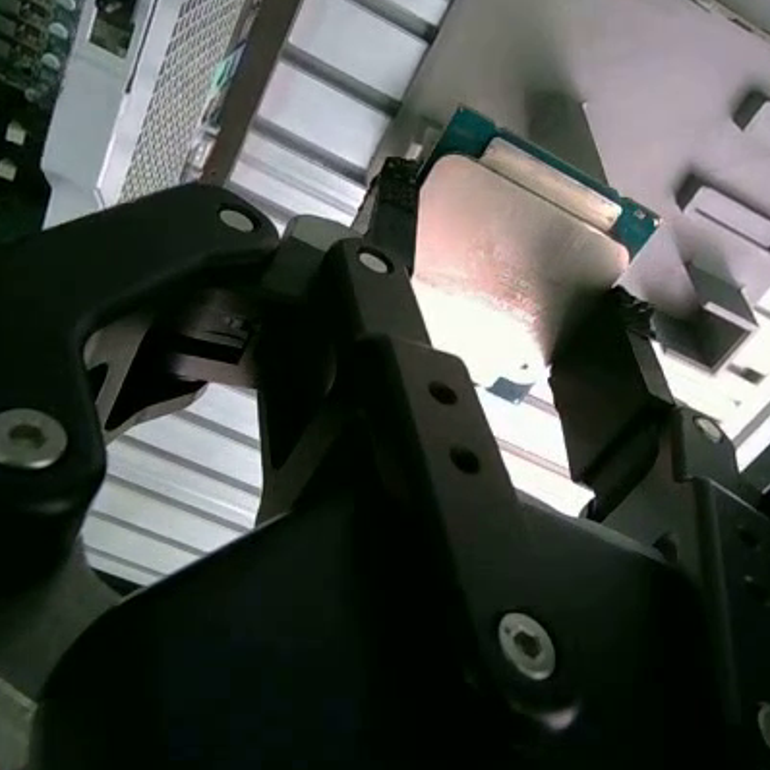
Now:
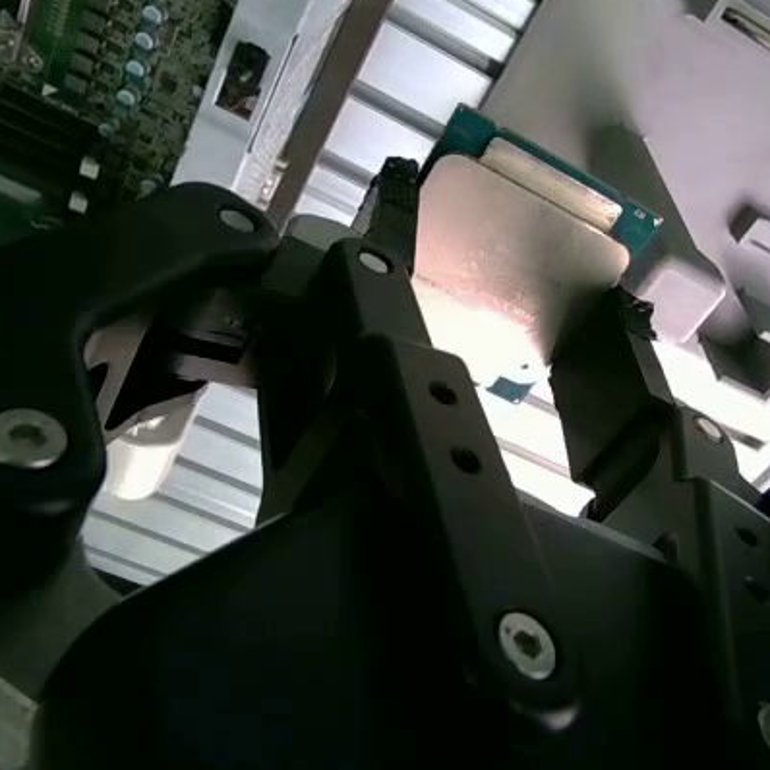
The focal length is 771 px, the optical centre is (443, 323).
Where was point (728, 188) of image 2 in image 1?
[672, 156]
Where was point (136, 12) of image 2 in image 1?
out of view
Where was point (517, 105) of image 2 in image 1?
[454, 70]
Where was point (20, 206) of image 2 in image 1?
out of view
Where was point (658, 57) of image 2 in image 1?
[595, 19]
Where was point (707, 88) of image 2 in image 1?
[645, 51]
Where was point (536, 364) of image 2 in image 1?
moved
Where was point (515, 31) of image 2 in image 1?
out of view
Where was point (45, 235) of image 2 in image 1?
on the gripper
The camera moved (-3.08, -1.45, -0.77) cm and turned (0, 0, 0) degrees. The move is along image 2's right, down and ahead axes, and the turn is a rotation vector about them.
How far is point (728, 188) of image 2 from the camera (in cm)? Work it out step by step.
In image 1: (672, 156)
Lens distortion: small
With the camera's turn undone = (672, 156) rotated by (0, 0, 0) degrees = (672, 156)
Disparity in x = 672 - 728 = -56 px
Pixels from centre = 672 - 443 = 229 px
Depth = (focal length * move right - pixels from centre * move ahead) / disparity = (771 * (-3.08) - 229 * (-0.77)) / (-56) = (-2374.68 - (-176.33)) / (-56) = -2198.35 / (-56) = 39.3 cm
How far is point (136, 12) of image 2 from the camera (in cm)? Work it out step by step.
In image 1: out of view, so can't triangulate
Depth by eye ≈ 33.5 cm
